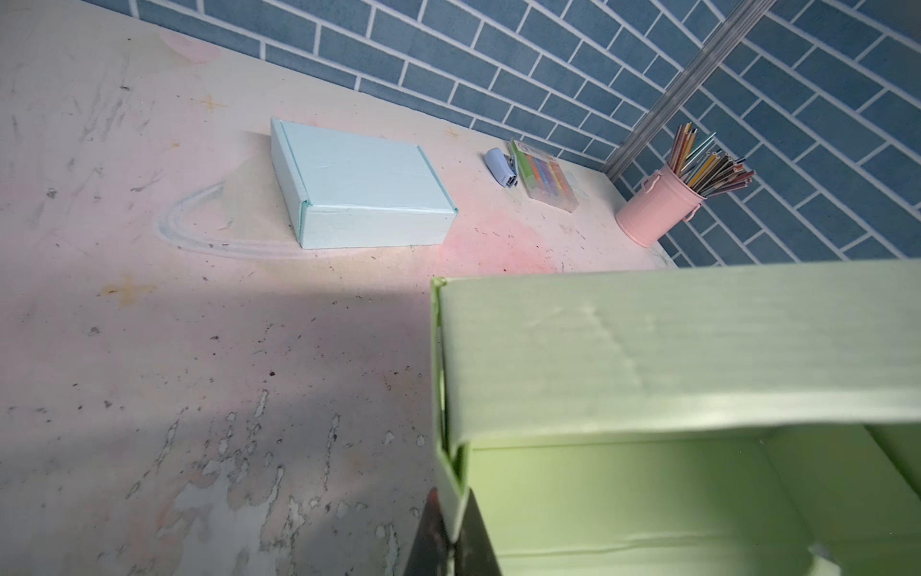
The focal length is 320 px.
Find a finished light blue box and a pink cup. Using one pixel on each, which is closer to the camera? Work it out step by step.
Finished light blue box: at (362, 188), depth ≈ 28.7 cm
Pink cup: at (663, 200), depth ≈ 58.2 cm
Comparison: 28.7 < 58.2
Closer: finished light blue box
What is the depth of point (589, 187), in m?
0.693
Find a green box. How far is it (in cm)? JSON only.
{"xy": [705, 365], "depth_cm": 6.2}
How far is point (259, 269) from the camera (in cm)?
25.0
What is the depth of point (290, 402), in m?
0.210
